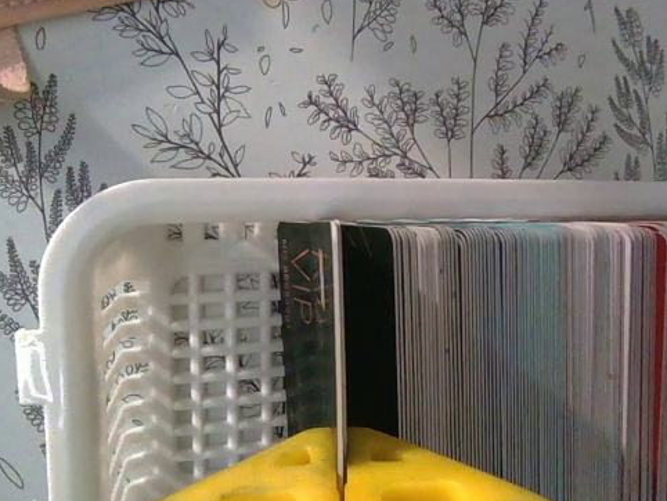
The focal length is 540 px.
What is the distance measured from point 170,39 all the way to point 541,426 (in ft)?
0.424

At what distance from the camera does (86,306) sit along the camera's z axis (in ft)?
0.335

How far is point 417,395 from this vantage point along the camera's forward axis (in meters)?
0.105

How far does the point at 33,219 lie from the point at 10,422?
0.053 metres

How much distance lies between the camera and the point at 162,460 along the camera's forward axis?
0.148 meters

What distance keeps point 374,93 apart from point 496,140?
0.043 m

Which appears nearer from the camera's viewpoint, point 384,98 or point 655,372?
point 655,372

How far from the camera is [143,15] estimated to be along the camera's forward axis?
0.137 m

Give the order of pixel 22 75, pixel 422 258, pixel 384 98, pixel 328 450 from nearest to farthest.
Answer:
1. pixel 328 450
2. pixel 422 258
3. pixel 22 75
4. pixel 384 98

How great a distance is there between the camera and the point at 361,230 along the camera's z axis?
100 mm

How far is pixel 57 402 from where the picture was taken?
3.95 inches

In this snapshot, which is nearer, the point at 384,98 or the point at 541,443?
the point at 541,443

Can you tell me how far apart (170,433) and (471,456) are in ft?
0.269

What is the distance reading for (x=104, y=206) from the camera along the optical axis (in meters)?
0.102

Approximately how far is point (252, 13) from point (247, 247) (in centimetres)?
6.3

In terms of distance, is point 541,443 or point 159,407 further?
point 159,407

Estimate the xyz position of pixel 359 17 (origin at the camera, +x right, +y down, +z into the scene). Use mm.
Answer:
(7, -66, 153)

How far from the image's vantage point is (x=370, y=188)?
0.117m

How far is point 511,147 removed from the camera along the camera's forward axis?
17.2 cm

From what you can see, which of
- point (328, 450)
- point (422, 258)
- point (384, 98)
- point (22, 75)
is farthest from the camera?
point (384, 98)

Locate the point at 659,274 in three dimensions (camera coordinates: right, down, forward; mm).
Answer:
(73, 5, 120)

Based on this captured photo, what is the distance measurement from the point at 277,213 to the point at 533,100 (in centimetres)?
10.4

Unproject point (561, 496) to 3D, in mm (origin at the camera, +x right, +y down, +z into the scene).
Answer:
(50, 54, 118)
